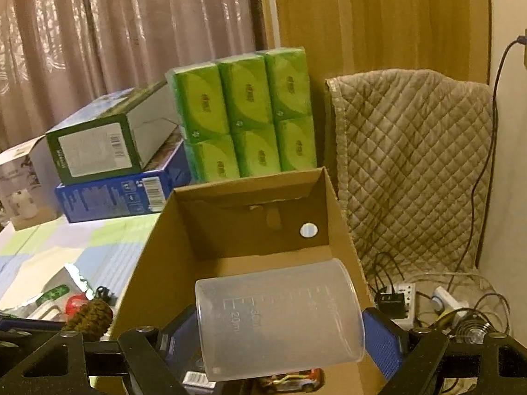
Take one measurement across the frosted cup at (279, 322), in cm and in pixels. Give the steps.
Actual size: about 4.3 cm
Endpoints: (271, 270), (287, 371)
Size in pixels = sqrt((287 - 271)^2 + (371 - 270)^2) = 102 px
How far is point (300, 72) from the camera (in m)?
0.595
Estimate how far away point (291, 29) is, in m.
0.634
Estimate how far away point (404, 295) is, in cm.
79.2
